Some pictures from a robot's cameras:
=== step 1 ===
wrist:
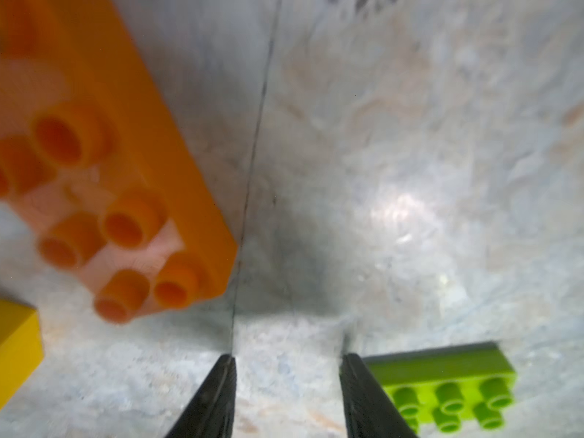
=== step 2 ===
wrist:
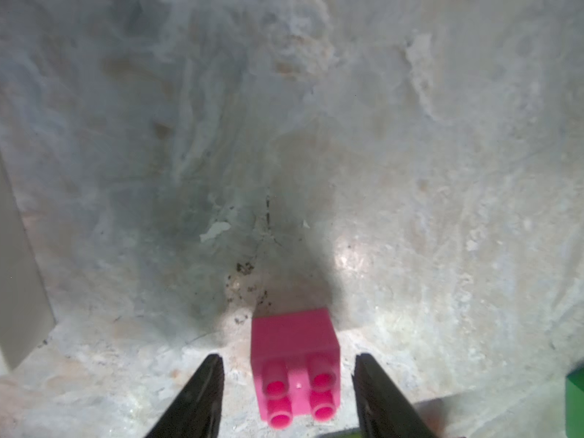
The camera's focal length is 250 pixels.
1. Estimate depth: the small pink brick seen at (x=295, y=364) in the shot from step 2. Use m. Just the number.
0.091
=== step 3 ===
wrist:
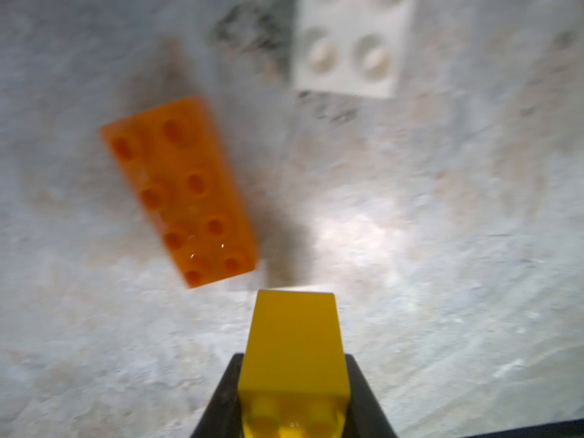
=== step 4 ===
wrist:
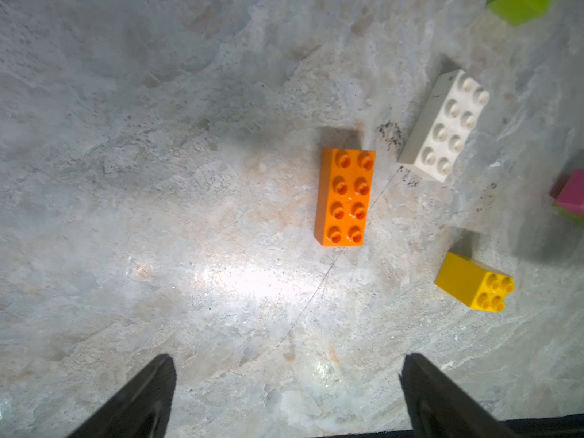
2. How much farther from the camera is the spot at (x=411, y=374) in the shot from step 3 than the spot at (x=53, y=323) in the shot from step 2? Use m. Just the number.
0.081
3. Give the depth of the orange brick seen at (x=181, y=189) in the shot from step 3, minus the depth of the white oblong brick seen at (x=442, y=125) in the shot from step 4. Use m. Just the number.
-0.087
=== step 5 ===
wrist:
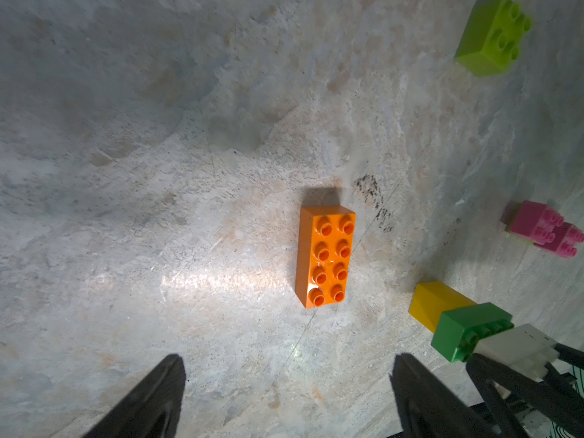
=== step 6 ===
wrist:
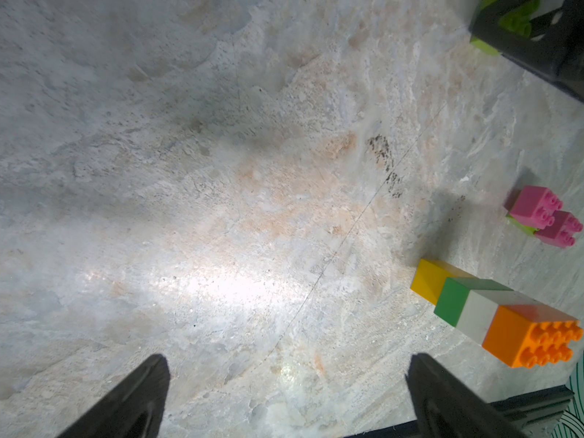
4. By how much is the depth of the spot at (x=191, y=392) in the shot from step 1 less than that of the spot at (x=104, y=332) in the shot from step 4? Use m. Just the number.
0.055
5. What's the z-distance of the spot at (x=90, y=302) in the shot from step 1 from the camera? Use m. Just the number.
0.089
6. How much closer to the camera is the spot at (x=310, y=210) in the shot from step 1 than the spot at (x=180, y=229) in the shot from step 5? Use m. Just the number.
0.069
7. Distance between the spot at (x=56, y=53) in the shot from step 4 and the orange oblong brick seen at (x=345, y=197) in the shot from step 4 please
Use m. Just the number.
0.178
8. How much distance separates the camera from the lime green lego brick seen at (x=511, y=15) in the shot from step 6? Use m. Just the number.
0.179
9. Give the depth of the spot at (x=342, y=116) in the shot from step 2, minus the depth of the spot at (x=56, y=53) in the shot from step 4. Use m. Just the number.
-0.048
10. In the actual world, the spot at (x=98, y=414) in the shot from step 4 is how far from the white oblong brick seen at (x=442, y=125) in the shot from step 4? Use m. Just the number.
0.221
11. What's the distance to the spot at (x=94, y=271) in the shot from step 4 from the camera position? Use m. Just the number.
0.160
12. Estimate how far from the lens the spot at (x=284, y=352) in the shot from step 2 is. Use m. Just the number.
0.093
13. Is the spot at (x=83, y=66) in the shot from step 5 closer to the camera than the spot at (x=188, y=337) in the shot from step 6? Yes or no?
yes
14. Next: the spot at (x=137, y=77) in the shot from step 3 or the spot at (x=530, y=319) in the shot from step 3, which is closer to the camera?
spot at (x=137, y=77) in the shot from step 3
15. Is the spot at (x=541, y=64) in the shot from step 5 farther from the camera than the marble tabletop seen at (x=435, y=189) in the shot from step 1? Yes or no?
yes
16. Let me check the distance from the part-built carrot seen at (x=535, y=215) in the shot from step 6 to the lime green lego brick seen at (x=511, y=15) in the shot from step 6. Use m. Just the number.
0.174
